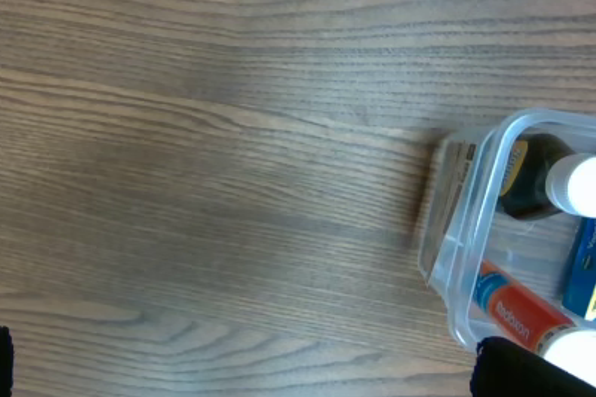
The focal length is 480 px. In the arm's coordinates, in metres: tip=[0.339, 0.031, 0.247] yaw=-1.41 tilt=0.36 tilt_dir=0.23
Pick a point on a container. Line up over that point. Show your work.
Container: pixel (471, 232)
Where the gripper would land: (248, 193)
Error right in the image ~ 0.116 m
Error up in the image ~ -0.007 m
Image right, in the arm's axes = (cos(yaw), sin(yaw)) = (cos(-1.41), sin(-1.41)) = (0.160, -0.987)
Image up, in the arm's axes = (-sin(yaw), cos(yaw)) = (0.987, 0.160)
Move = error right * image right + error up * image up = 0.116 * (0.160, -0.987) + (-0.007) * (0.987, 0.160) = (0.012, -0.116) m
Goal = tip + move = (0.339, 0.031) + (0.012, -0.116) = (0.351, -0.085) m
Length of the move = sqrt(0.012**2 + (-0.116)**2) = 0.117 m
Lined up already (within 0.02 m)? 0.117 >= 0.02, so no
